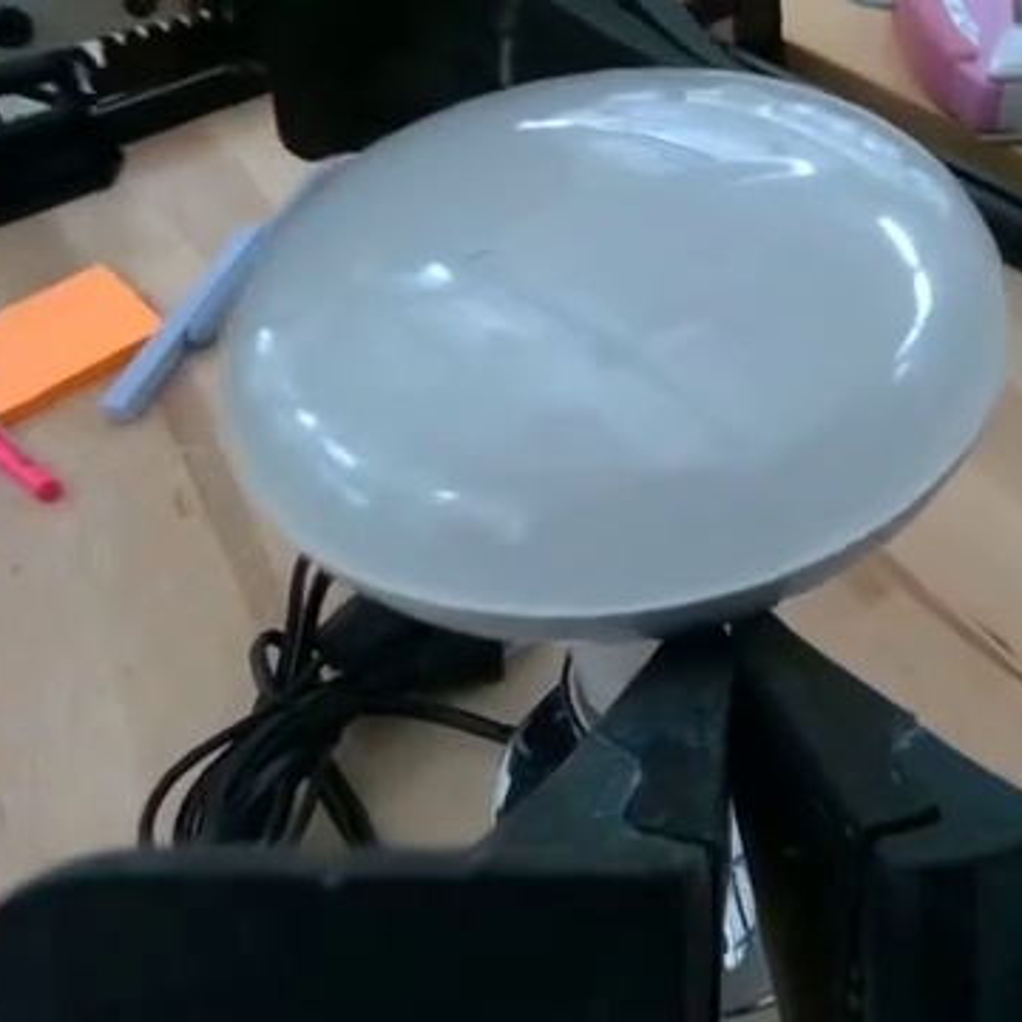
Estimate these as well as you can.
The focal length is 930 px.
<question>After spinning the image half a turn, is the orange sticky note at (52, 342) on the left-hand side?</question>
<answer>no</answer>
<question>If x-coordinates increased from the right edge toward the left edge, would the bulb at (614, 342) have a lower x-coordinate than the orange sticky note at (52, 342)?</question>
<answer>yes</answer>
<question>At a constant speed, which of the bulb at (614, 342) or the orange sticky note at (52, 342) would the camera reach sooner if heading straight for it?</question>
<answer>the bulb</answer>
